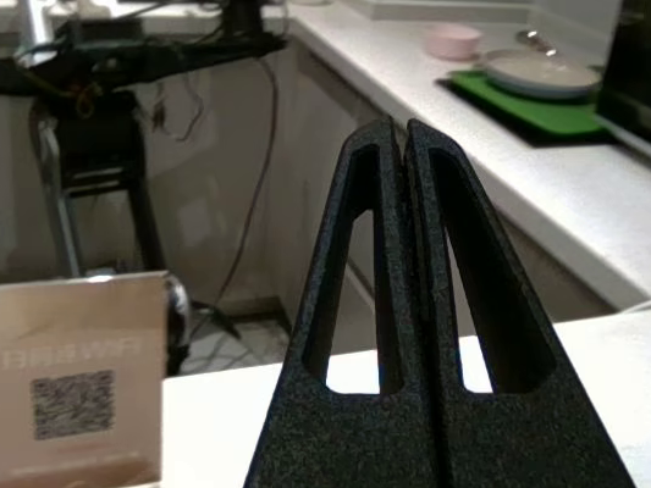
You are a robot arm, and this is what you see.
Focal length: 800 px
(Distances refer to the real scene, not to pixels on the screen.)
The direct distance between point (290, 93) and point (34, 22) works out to 0.6m.
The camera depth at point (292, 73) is 1.8m.
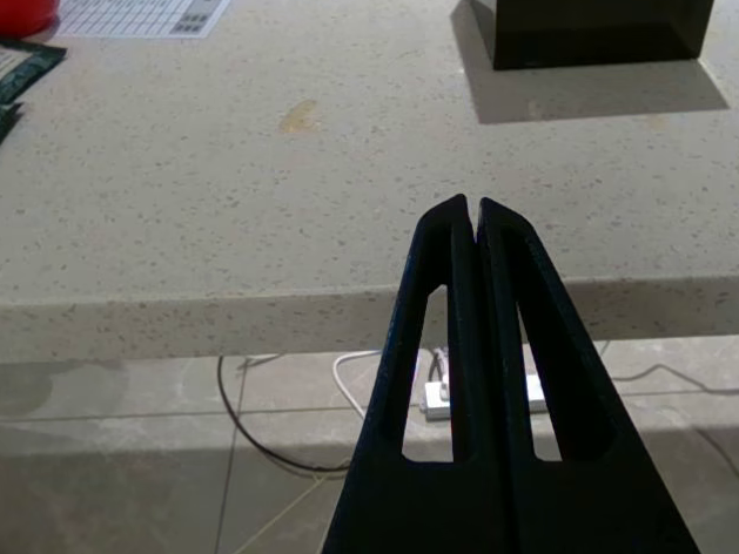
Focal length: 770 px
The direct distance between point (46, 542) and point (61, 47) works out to 0.9m.
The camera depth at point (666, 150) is 0.4m.
